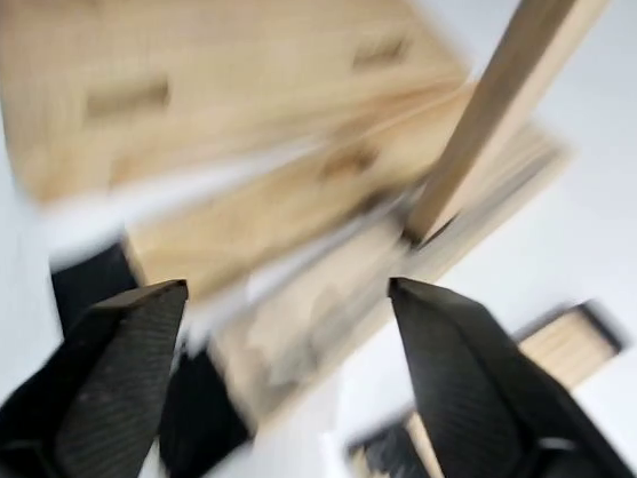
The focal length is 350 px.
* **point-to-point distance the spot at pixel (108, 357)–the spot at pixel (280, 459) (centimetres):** 8.5
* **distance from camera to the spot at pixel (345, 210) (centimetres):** 16.8
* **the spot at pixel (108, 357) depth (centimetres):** 5.9
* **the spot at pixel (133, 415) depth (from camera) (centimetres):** 6.6
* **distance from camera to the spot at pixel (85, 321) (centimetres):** 6.6
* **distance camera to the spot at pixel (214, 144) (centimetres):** 17.5
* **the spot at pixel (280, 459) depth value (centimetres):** 11.7
